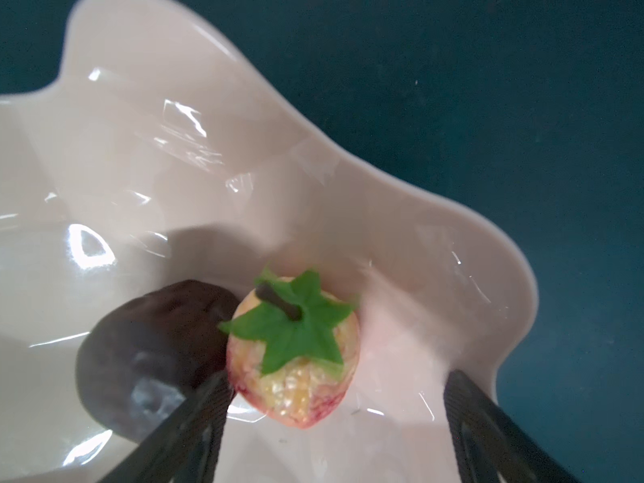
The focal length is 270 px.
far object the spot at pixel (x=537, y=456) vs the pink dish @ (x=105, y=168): the pink dish @ (x=105, y=168)
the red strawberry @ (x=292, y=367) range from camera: 8 cm
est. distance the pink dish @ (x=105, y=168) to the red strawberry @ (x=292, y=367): 9 cm
